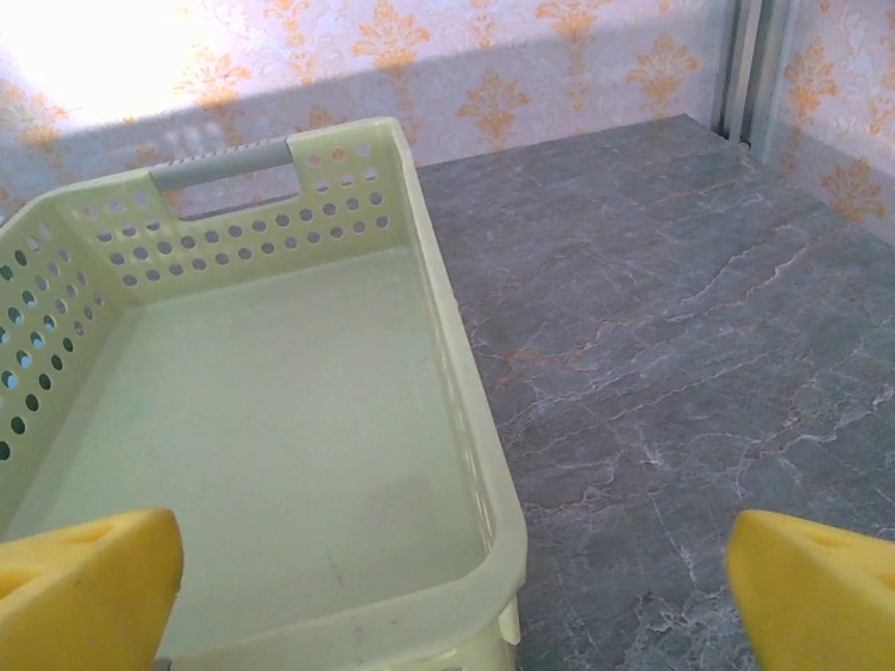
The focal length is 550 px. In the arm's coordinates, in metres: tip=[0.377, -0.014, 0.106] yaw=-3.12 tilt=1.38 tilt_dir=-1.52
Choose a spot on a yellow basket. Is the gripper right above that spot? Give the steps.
Yellow basket: at (256, 371)
Going straight down, the gripper lands at: (461, 557)
Gap right in the picture ≈ -0.117 m
Gap up in the picture ≈ 0.158 m
Picture right, in the arm's axes = (cos(yaw), sin(yaw)) = (cos(-3.12), sin(-3.12)) = (-1.000, -0.022)
Picture up, in the arm's axes = (-sin(yaw), cos(yaw)) = (0.022, -1.000)
Move = gap right * picture right + gap up * picture up = -0.117 * (-1.000, -0.022) + 0.158 * (0.022, -1.000) = (0.120, -0.155) m
Goal = tip + move = (0.377, -0.014) + (0.120, -0.155) = (0.497, -0.169) m
Length of the move = sqrt(0.120^2 + (-0.155)^2) = 0.196 m
Lined up (within 0.02 m)? 0.196 >= 0.02, so no
